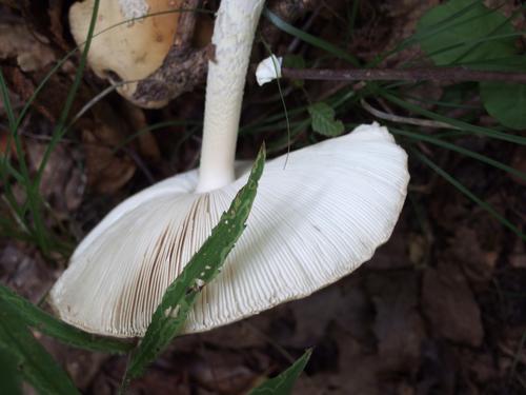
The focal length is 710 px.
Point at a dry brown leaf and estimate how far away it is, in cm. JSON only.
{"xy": [451, 305], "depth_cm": 31.1}
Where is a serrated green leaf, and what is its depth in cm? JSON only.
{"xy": [195, 276], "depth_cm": 19.9}
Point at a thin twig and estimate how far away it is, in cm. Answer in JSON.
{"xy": [404, 118], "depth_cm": 25.3}
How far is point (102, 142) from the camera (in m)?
0.301
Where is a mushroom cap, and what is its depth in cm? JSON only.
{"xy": [265, 256], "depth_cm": 20.4}
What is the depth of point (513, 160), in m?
0.299
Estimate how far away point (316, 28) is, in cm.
27.8
